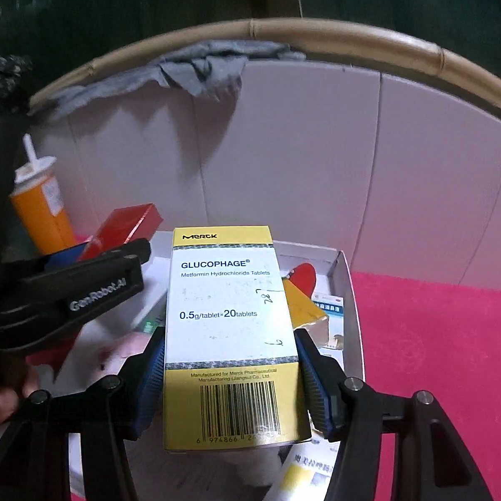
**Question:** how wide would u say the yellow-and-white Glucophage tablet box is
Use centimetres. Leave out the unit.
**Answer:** 5.5

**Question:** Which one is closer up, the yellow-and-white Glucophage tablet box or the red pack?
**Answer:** yellow-and-white Glucophage tablet box

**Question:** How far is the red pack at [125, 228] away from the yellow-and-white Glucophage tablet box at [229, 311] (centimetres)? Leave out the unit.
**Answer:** 12.5

